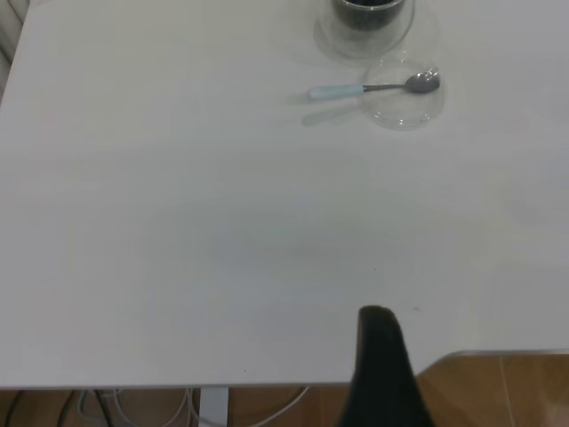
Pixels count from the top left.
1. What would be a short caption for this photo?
Spoon and clear dishes on a white table
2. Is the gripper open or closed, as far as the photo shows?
Can't tell; only a dark, blurry part shows
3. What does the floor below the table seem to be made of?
Brown wood
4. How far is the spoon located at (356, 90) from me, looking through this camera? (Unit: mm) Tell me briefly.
It's roughly 568 mm from the lens.
